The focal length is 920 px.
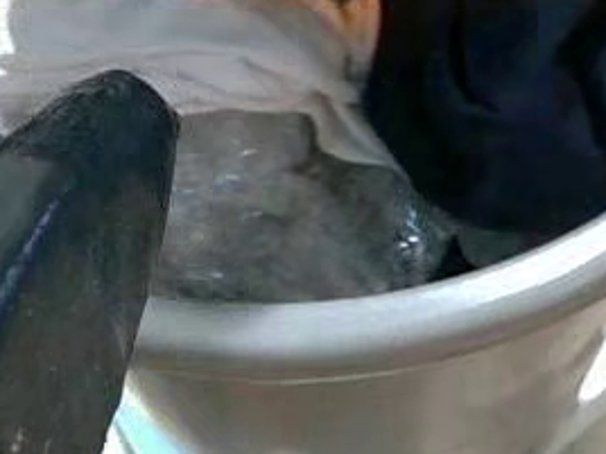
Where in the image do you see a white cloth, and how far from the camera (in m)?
(159, 16), 0.245 m

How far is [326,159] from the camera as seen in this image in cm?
27.7

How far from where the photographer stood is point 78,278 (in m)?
0.076

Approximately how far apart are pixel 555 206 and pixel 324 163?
70 millimetres

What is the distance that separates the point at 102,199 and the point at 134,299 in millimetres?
16

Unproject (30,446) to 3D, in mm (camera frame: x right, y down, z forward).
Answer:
(-20, 16, 71)

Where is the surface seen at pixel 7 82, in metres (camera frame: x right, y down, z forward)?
(-0.084, -0.042, 0.265)

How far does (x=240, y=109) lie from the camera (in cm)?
25.9

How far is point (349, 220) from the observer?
10.78 inches

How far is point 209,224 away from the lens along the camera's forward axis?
26.5 cm

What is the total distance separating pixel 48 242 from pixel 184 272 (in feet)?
0.630

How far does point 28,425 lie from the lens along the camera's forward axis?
7.0 cm

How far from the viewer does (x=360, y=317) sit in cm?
21.3

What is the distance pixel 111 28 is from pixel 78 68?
0.016 m

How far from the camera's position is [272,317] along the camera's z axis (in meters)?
0.217
